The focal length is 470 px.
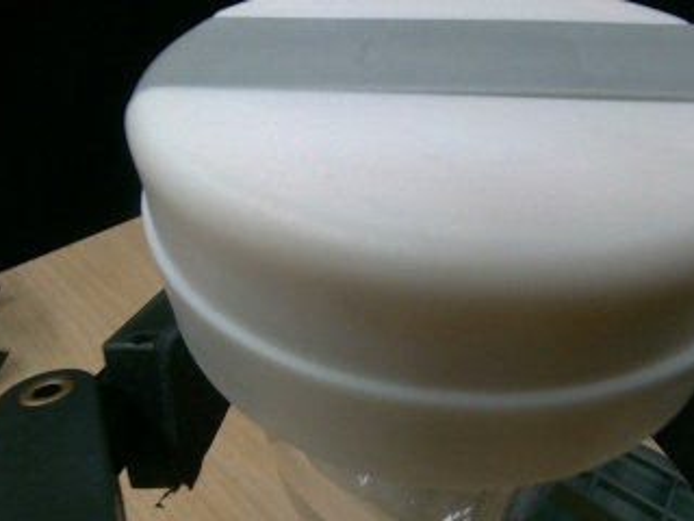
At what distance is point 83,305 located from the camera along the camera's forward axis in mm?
403

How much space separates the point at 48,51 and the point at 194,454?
2.157 feet

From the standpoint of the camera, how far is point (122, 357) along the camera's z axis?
0.225ft

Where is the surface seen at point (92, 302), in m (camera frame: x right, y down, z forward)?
(-0.214, 0.036, 0.406)

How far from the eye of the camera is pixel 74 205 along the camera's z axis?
0.655 meters

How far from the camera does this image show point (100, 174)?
2.181 ft

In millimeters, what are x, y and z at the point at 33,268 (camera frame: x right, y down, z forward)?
(-292, 7, 452)

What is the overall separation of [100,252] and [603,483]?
17.88 inches

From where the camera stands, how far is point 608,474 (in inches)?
9.62

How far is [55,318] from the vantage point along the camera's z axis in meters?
0.391

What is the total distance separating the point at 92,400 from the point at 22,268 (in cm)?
47.5

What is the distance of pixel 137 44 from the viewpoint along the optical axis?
638 mm

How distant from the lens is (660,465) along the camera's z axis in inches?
9.67

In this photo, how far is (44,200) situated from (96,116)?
0.129 meters

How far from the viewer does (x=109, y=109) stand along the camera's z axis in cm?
64.3

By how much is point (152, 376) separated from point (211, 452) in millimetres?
231

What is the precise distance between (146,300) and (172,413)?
0.361 metres

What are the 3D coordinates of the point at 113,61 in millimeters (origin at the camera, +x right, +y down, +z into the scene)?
(-303, -259, 626)
